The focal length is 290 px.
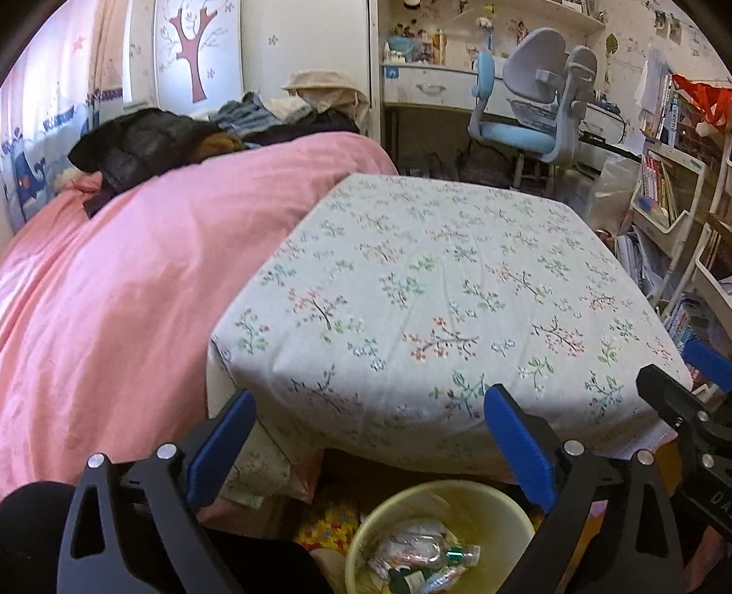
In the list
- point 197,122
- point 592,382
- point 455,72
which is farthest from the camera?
point 455,72

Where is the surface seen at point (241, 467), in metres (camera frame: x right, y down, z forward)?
(-0.124, 0.166, 0.229)

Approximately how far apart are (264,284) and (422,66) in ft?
4.087

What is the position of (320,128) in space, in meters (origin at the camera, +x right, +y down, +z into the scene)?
(-0.159, -0.590, 0.880)

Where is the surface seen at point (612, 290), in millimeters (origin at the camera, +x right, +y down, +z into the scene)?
(309, -12, 266)

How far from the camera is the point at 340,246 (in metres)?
0.341

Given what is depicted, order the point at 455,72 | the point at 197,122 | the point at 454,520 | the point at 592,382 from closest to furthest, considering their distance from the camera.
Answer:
the point at 592,382 → the point at 454,520 → the point at 197,122 → the point at 455,72

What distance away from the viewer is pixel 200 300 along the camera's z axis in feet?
0.814

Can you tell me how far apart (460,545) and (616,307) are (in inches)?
17.09

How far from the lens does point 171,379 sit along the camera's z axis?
7.48 inches

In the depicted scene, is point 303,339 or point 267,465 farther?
point 267,465

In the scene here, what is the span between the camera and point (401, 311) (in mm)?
247

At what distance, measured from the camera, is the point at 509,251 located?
0.338 metres

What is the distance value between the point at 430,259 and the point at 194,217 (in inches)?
11.93

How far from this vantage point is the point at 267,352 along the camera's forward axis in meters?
0.209

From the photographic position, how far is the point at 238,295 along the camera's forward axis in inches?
10.42

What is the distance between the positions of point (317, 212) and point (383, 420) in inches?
12.59

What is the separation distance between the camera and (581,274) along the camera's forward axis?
0.299 meters

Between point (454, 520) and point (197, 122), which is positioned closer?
point (454, 520)

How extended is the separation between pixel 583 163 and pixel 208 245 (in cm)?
142.6

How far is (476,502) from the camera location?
0.272m

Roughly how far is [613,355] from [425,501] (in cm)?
27.2

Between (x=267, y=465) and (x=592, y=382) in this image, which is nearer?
(x=592, y=382)
